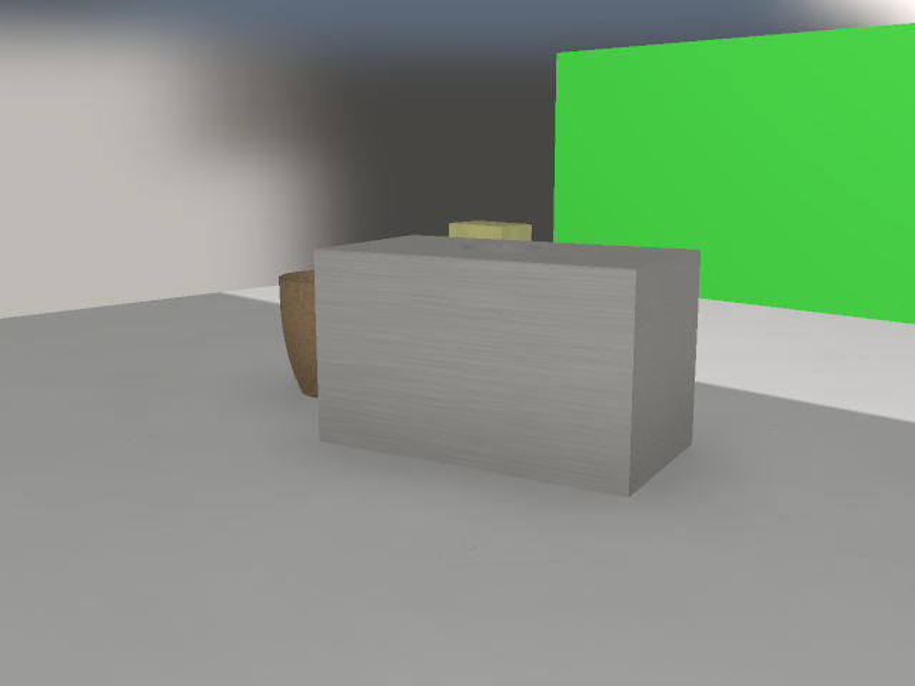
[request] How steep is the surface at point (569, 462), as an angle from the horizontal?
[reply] 90°
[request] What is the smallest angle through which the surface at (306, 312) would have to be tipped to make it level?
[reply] 88°
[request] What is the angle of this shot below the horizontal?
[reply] 11°
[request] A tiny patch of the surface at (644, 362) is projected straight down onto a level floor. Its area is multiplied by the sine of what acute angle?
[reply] 0°
